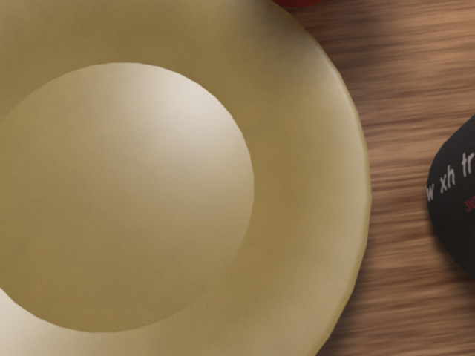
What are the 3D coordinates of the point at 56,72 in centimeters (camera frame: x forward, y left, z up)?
(23.0, 8.4, 4.9)

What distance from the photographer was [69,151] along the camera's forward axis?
21.9 cm

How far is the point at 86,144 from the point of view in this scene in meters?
0.220

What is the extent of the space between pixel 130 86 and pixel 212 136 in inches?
1.81

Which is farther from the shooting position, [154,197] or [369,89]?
[369,89]

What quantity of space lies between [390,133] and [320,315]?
0.306 feet

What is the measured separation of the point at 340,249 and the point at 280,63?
8.6 cm

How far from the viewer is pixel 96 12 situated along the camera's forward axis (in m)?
0.231

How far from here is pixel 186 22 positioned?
0.753 feet

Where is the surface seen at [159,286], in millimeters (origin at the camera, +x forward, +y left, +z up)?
(201, 32, -44)

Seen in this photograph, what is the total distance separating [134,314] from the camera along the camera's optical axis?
0.198m

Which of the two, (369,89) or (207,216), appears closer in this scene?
(207,216)

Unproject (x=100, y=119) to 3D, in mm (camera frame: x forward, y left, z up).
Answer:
(224, 62, 27)

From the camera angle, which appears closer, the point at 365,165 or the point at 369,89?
the point at 365,165

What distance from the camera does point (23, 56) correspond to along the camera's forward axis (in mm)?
227

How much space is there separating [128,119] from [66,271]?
2.80 inches

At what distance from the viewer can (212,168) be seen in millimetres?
217

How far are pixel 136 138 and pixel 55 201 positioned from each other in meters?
0.044

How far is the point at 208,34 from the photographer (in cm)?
22.8

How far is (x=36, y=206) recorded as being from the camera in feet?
0.693

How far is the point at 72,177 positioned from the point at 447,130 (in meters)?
0.170
